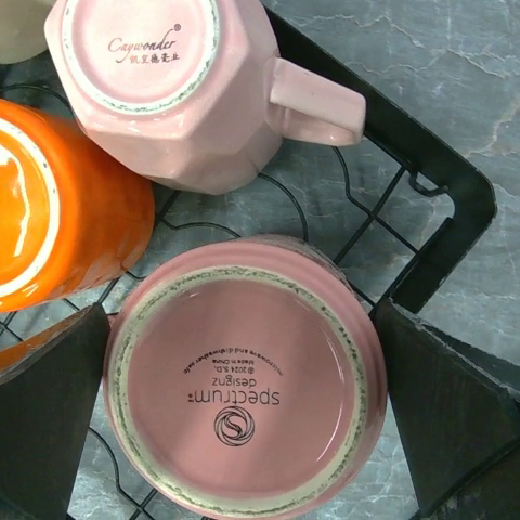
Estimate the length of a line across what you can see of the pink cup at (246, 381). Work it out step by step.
True size ~ 7.9 cm
Edge pixels: (109, 408), (381, 356)
Apparent size = sqrt((381 - 109)**2 + (408 - 356)**2) = 277 px
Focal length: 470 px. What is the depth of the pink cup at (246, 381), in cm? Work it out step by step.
Depth = focal length * true size / apparent size = 470 * 7.9 / 277 = 13.4 cm
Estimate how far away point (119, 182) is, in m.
0.208
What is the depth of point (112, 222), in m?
0.198
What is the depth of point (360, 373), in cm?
12.6
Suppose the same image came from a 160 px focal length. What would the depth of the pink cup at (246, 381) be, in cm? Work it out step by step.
Depth = focal length * true size / apparent size = 160 * 7.9 / 277 = 4.6 cm
